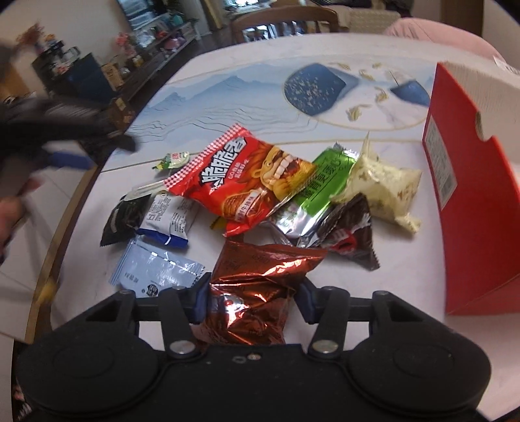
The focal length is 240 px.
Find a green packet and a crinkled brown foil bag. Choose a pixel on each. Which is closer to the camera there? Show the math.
Green packet: at (298, 220), depth ≈ 19.5 cm
Crinkled brown foil bag: at (255, 281), depth ≈ 12.2 cm
Depths: 12.2 < 19.5
Closer: crinkled brown foil bag
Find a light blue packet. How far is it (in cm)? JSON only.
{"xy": [147, 268], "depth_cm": 20.7}
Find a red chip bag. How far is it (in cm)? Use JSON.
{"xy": [242, 178], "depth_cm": 19.3}
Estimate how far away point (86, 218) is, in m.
0.304
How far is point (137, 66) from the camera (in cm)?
222.5
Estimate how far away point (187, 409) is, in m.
0.036
